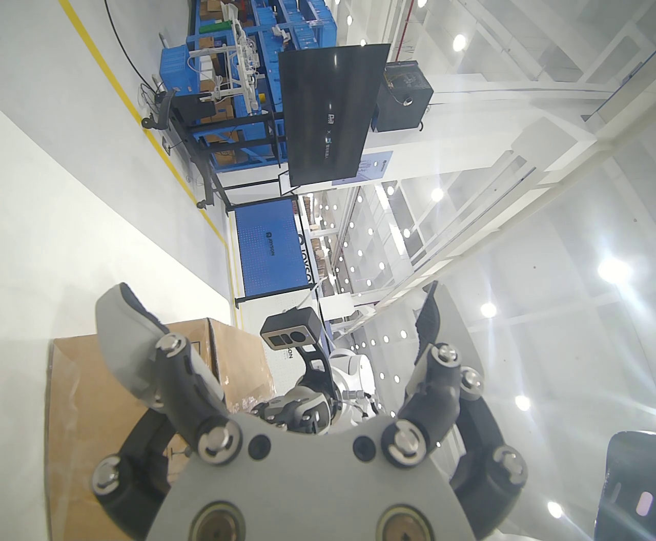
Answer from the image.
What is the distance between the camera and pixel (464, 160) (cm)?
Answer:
360.5 centimeters
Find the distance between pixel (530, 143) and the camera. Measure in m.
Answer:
3.315 meters
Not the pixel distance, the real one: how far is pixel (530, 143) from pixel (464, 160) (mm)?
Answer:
911 millimeters
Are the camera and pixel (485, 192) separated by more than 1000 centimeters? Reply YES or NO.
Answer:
NO
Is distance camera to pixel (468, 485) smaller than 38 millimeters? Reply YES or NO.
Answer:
NO
